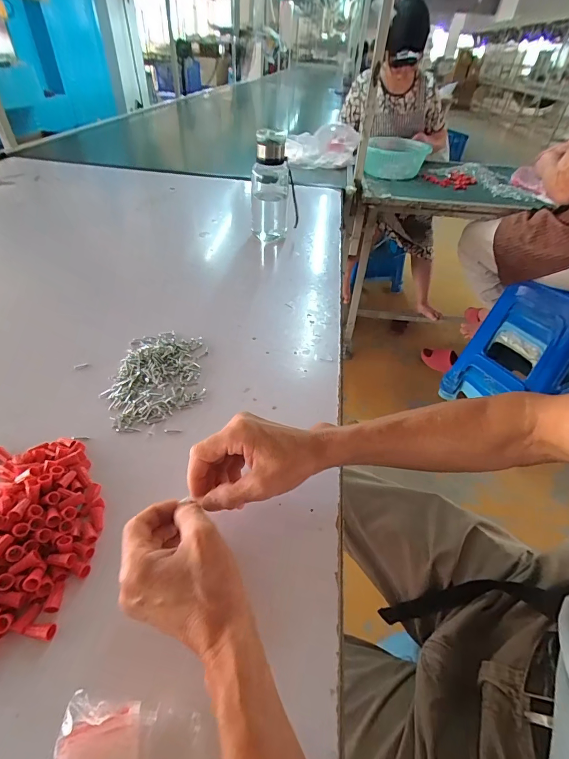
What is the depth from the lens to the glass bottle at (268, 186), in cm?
84.0
